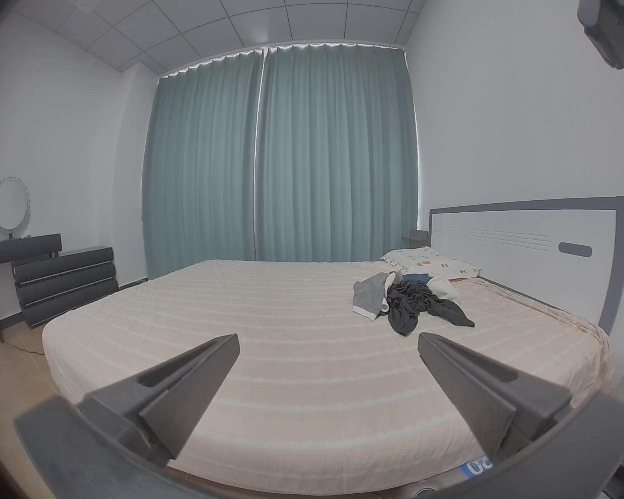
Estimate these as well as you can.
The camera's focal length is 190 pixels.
1. So how far away from us is the surface at (x=484, y=109) in this picture in centimetres?
Roughly 72 cm from the viewpoint.
2. Where along the depth axis is the surface at (x=448, y=114), counting from the camera in centimetres?
The camera is 110 cm from the surface at (x=448, y=114).
3. Could you work out the distance between the surface at (x=376, y=339) and the surface at (x=312, y=69) in centimetres?
Approximately 256 cm.
4. For the log: distance between the surface at (x=287, y=266) and the surface at (x=484, y=109) in centimetres?
Best guess: 173 cm.
5. Estimate depth: the surface at (x=420, y=165). Give it in centimetres.
About 172 cm.
6. How far is the surface at (x=289, y=189) from me, looking through this camera in centimetres?
I'd say 192 cm.
7. What's the distance to the surface at (x=376, y=339) from the camera position in centimetres?
Roughly 54 cm.
8. what is distance between the surface at (x=448, y=114) and the surface at (x=289, y=189)
Give it in centimetres.
My estimate is 158 cm.
